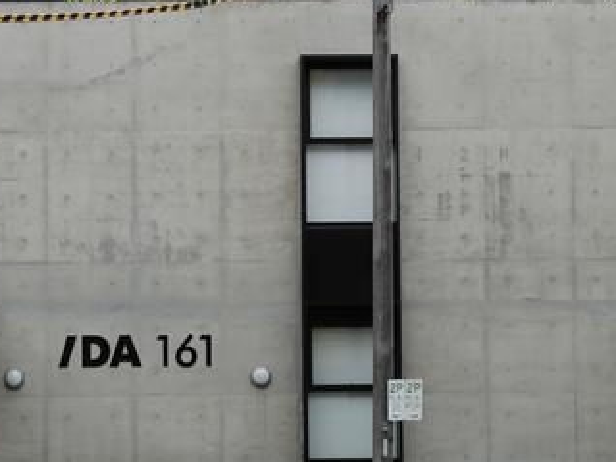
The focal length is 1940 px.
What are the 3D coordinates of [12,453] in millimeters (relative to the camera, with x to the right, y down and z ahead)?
(-3718, 2800, 24556)

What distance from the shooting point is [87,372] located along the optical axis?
24701mm

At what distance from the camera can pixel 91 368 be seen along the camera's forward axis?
2471cm

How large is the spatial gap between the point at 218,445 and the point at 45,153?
4.37 meters

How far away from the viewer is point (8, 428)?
80.7ft

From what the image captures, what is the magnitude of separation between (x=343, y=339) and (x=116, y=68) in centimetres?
458

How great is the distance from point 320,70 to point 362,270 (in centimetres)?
268

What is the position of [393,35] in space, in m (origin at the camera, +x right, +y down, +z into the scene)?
(1.11, -2.53, 25.02)

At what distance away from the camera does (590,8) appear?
2504cm

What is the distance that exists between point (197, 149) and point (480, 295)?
4.11 m

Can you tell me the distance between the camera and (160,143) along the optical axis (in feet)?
82.3

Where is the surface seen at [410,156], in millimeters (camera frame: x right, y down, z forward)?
(1325, -954, 24867)

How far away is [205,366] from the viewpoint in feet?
81.2

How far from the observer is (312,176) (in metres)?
24.9

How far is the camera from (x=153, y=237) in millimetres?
24954

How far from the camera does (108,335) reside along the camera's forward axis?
24766 millimetres

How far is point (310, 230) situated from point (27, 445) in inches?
177

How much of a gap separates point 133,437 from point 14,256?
2773 millimetres
